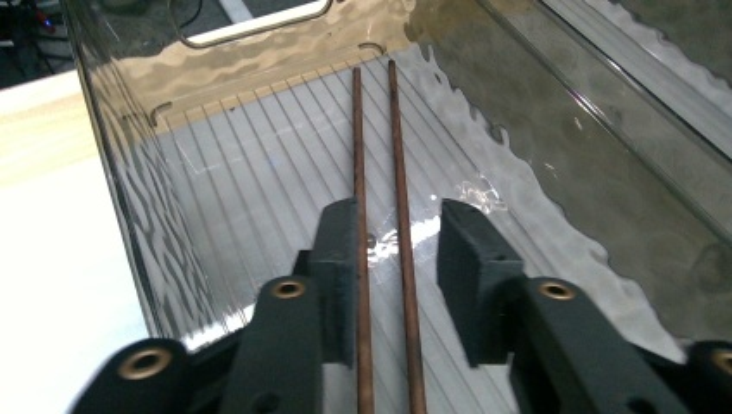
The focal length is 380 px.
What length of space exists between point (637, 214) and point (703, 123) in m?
0.167

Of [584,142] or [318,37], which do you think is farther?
[318,37]

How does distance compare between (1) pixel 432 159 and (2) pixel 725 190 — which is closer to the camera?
(2) pixel 725 190

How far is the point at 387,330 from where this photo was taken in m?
0.164

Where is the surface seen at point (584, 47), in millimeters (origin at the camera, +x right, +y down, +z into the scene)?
(89, -65, 151)

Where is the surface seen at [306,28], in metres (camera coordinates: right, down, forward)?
(-0.034, -0.103, 0.215)

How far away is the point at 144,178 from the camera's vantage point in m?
0.143

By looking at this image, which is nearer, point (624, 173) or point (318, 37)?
point (624, 173)

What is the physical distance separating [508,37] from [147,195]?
0.155 meters

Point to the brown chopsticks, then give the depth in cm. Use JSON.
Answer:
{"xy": [399, 156], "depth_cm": 20.5}

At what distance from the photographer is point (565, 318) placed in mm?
62

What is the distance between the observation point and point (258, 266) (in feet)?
0.572

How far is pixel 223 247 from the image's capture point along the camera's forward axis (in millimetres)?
178

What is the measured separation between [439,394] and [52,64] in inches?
54.42

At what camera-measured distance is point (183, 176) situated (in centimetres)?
19.4

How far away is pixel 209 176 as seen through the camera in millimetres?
195

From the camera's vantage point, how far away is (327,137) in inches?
8.28
